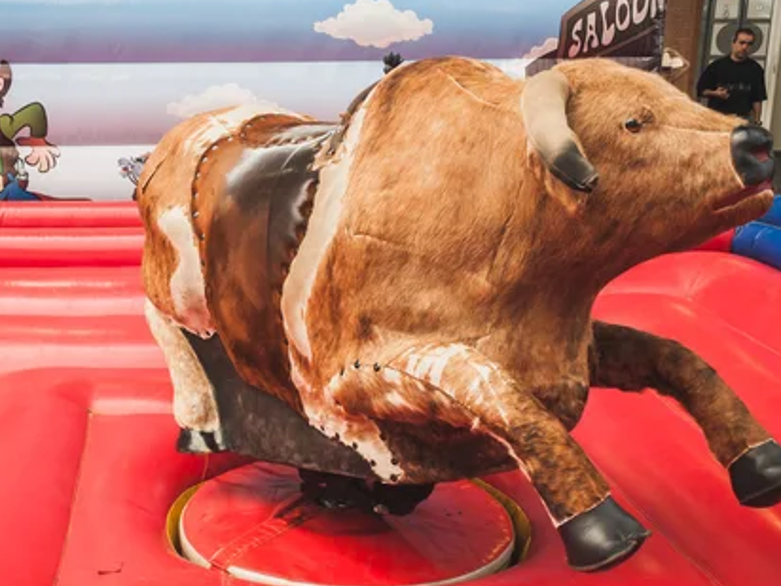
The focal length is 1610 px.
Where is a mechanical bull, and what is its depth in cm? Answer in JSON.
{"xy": [446, 279], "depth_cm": 405.0}
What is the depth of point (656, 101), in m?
3.929
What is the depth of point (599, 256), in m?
4.035
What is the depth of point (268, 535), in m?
4.805
